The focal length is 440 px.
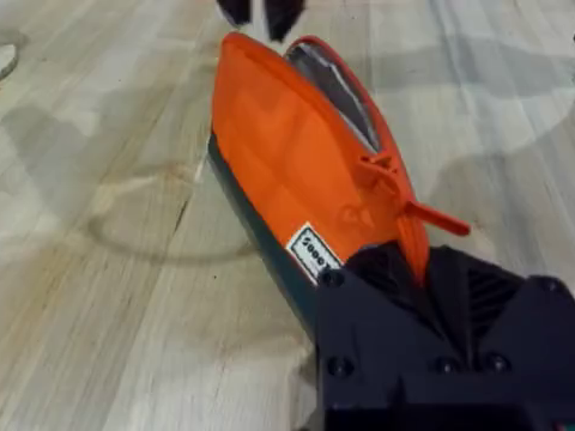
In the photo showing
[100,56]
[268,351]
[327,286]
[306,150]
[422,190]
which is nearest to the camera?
[327,286]

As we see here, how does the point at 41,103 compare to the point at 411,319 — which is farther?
the point at 41,103

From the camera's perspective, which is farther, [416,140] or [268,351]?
[416,140]

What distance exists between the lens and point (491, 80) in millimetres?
435

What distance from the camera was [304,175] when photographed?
21.3cm

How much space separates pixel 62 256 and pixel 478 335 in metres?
0.249

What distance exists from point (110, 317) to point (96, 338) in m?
0.013

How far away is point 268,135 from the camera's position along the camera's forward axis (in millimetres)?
224

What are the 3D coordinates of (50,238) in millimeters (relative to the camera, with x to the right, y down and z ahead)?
(-153, 15, 290)

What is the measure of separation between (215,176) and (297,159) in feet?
0.432

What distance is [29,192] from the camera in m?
0.317

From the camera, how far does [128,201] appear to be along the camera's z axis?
0.313 m

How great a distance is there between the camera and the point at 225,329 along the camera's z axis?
0.251 metres

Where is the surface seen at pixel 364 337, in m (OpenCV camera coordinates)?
(0.024, 0.038, 0.134)

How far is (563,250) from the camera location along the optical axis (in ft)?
0.967

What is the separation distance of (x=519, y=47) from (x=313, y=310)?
0.425m

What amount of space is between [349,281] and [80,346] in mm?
166

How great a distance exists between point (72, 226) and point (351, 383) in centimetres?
24.4

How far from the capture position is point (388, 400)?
112 mm

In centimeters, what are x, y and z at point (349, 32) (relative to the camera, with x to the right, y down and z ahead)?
(7.0, -20.5, 48.9)

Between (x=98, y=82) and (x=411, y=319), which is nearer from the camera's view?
(x=411, y=319)

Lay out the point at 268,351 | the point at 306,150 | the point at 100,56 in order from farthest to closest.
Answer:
the point at 100,56, the point at 268,351, the point at 306,150

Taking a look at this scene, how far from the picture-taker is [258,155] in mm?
229
